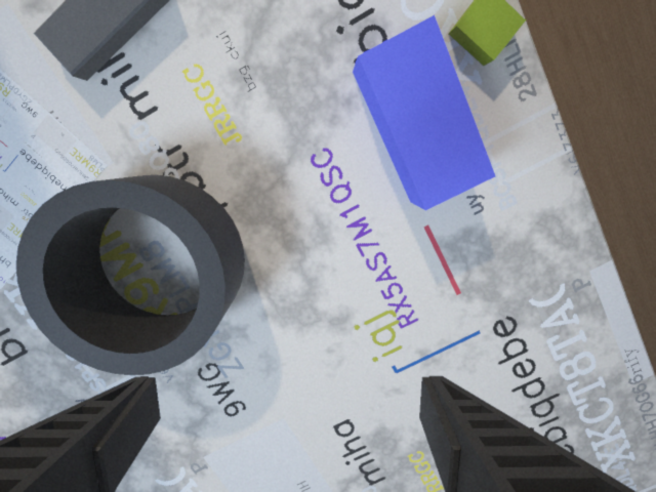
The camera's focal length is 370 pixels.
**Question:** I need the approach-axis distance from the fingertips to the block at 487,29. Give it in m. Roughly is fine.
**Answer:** Approx. 0.13 m.

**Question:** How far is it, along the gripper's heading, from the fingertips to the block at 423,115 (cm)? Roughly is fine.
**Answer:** Something like 11 cm.

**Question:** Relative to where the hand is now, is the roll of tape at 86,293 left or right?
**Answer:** Should be left.

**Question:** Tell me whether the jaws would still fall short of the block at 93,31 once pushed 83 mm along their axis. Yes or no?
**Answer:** Yes

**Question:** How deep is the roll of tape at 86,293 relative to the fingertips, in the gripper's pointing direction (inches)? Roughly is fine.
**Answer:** Approx. 4 in.

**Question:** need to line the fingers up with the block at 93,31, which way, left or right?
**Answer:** Should be left.

